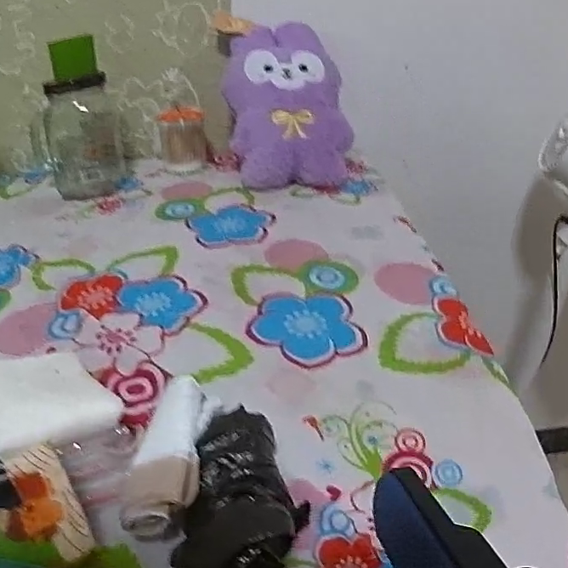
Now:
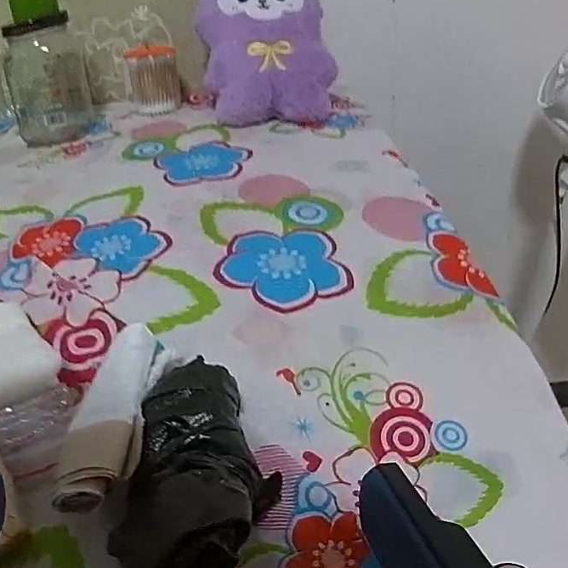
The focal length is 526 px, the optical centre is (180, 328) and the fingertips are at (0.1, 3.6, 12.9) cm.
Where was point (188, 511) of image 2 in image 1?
[241, 530]
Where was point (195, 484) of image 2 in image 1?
[247, 507]
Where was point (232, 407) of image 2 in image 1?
[269, 448]
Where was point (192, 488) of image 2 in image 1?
[244, 511]
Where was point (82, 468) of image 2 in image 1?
[148, 496]
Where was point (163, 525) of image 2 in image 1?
[219, 542]
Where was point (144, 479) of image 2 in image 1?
[200, 506]
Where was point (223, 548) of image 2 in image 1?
[272, 556]
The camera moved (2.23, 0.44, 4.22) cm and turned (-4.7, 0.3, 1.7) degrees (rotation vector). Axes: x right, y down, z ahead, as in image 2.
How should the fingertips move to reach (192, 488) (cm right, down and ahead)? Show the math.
Match in image 1: (244, 511)
Lens distortion: too large to triangulate
Estimated depth ≈ 14.8 cm
Right of the camera ≈ 0.3 cm
Down from the camera ≈ 4.7 cm
From the fingertips = (right, down, depth) - fingertips = (0.3, 4.7, 14.8) - (0.1, 3.6, 12.9) = (0.2, 1.1, 1.9) cm
Between the fingers? no
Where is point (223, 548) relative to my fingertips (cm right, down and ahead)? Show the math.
Match in image 1: (272, 556)
Lens distortion: too large to triangulate
Estimated depth ≈ 13.5 cm
Right of the camera ≈ 1.2 cm
Down from the camera ≈ 6.0 cm
From the fingertips = (right, down, depth) - fingertips = (1.2, 6.0, 13.5) - (0.1, 3.6, 12.9) = (1.1, 2.4, 0.6) cm
Between the fingers? no
